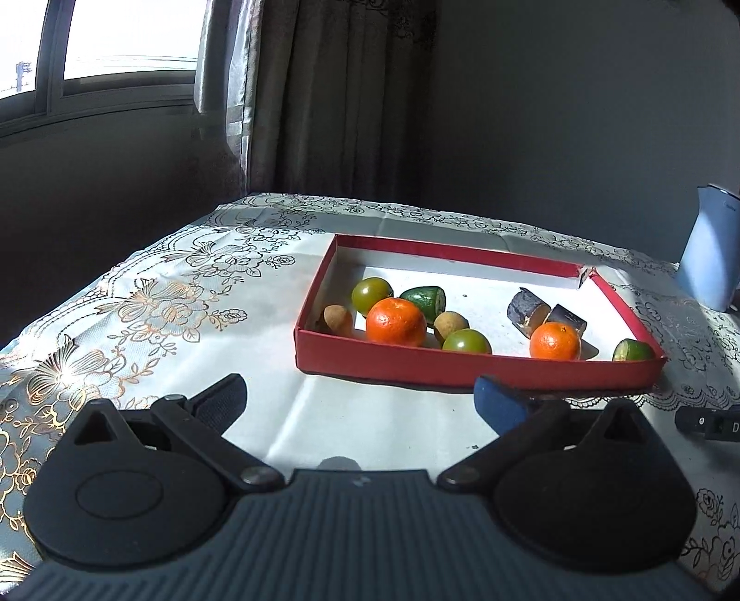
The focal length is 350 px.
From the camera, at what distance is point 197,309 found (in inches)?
10.98

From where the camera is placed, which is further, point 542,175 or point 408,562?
point 542,175

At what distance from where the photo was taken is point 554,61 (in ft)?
3.011

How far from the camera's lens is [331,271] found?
34.9 centimetres

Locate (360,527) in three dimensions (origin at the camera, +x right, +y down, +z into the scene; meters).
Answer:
(0.000, 0.038, 0.047)

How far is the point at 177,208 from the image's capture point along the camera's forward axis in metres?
0.722

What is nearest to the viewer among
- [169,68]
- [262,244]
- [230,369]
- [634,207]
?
[230,369]

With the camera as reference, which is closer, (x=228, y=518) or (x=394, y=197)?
(x=228, y=518)

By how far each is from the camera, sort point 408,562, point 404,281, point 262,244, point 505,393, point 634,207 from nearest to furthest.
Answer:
point 408,562, point 505,393, point 404,281, point 262,244, point 634,207

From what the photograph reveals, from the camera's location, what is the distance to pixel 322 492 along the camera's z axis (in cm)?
5.6

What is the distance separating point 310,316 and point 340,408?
78mm

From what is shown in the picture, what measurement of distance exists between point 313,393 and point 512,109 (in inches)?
50.97

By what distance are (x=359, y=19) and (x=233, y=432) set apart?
975 millimetres

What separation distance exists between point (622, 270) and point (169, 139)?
0.971 meters

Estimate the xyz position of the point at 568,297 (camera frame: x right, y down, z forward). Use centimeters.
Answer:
(24.3, 0.5, 35.2)

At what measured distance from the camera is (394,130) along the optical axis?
1.108 meters

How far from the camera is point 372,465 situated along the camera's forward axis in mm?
166

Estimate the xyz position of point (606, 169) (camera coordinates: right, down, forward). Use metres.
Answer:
(0.917, -0.464, 0.988)

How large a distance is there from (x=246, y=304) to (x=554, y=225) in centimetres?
124.2

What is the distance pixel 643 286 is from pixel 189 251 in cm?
68.1

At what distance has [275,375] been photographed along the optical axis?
22.1 cm

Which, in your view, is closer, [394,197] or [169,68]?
[169,68]

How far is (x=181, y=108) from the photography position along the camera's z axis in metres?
0.641
